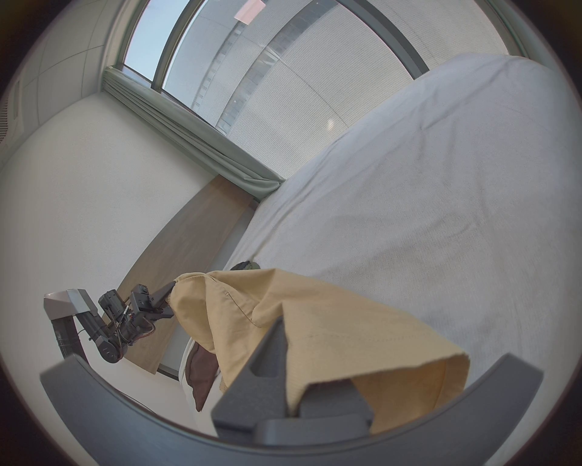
the surface at (252, 165) or the surface at (423, 190) nearer to camera
=> The surface at (423, 190).
Depth to the surface at (150, 282), please.
=> Around 67.6 cm.
What's the length of the vector from the surface at (252, 165) to the surface at (282, 202)?
=> Around 59.5 cm.
What distance is the surface at (360, 195) from the camera at?
=> Around 33.7 cm.
Can you estimate how far the surface at (360, 195) is from the surface at (423, 190)?
=> Around 14.7 cm.
